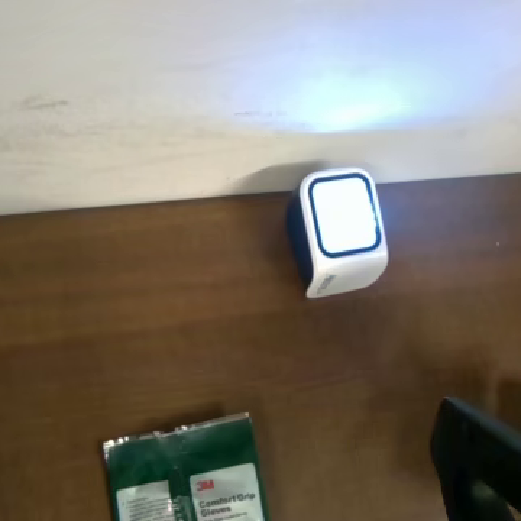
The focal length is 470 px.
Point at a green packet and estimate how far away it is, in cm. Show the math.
Location: (184, 472)
Opposite edges: (112, 492), (258, 466)
Apparent span = √((258 - 112)² + (492 - 466)²) = 148 px
Real span ≈ 13.9 cm
Distance from the camera = focal length × real span / apparent span = 470 × 13.9 / 148 = 44.1 cm
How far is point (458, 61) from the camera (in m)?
0.42
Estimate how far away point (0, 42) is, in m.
0.33
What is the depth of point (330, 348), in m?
0.52
